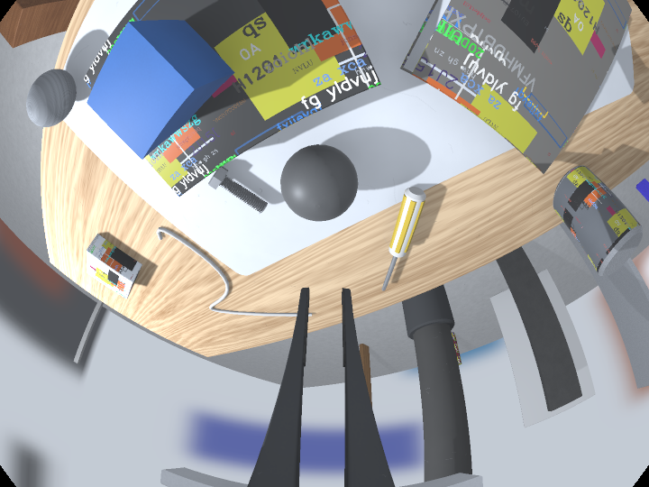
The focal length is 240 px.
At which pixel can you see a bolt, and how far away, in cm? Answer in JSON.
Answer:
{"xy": [236, 189], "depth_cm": 19.8}

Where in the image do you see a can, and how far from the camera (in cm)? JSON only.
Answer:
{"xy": [587, 219], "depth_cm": 14.2}

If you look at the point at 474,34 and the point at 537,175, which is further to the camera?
the point at 537,175

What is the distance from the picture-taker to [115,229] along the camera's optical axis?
251mm

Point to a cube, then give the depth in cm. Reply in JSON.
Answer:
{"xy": [155, 81], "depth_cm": 6.0}

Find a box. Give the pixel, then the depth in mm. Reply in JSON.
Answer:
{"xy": [268, 79], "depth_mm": 100}

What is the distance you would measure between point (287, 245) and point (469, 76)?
0.756 ft

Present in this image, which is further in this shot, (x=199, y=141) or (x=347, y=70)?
(x=199, y=141)

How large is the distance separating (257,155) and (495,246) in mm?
294

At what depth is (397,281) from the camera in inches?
12.30

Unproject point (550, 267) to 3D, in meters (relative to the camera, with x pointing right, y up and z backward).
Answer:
(2.353, -0.249, -1.769)

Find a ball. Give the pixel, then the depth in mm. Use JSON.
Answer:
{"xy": [319, 182], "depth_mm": 148}

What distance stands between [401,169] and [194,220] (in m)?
0.22

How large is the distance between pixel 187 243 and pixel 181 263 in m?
0.06

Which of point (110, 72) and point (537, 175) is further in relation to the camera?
point (537, 175)

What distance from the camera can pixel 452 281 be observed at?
1889mm

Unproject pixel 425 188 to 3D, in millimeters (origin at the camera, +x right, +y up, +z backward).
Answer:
(93, 51, -207)

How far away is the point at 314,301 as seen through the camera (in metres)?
0.35

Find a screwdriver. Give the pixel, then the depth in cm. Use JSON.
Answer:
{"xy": [405, 225], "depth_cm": 21.5}

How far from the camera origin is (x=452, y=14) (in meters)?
0.08

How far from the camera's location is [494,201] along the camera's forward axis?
0.21 metres

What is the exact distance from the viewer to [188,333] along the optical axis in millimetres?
491

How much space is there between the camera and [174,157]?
0.13m
